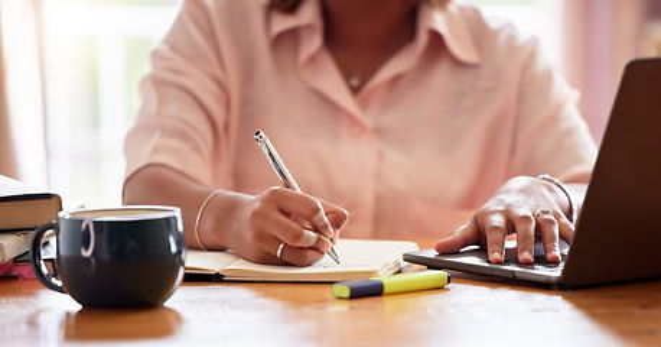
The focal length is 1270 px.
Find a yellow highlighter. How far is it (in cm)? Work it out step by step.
Position in the image: (391, 284)
Edges: (334, 291), (449, 276)
Apparent span = sqrt((449 - 334)^2 + (291 - 276)^2) = 116 px
Physical span: about 10.1 cm
Distance = focal length * physical span / apparent span = 1270 * 10.1 / 116 = 110.6 cm
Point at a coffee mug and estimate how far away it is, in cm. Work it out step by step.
Position in the image: (113, 255)
Edges: (31, 258), (185, 252)
Apparent span = sqrt((185 - 31)^2 + (258 - 252)^2) = 154 px
Physical span: about 12.4 cm
Distance = focal length * physical span / apparent span = 1270 * 12.4 / 154 = 102.3 cm
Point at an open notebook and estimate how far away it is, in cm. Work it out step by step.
Position in the image: (322, 271)
Edges: (186, 271), (417, 247)
Apparent span = sqrt((417 - 186)^2 + (271 - 247)^2) = 232 px
Physical span: about 22.0 cm
Distance = focal length * physical span / apparent span = 1270 * 22.0 / 232 = 120.4 cm
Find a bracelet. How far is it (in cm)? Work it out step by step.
Position in the image: (199, 219)
Edges: (199, 246), (214, 191)
Apparent span = sqrt((214 - 199)^2 + (246 - 191)^2) = 57 px
Physical span: about 6.0 cm
Distance = focal length * physical span / apparent span = 1270 * 6.0 / 57 = 133.7 cm
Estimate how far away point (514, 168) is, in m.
1.907
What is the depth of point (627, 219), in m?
1.121
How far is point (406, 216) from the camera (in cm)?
187.4
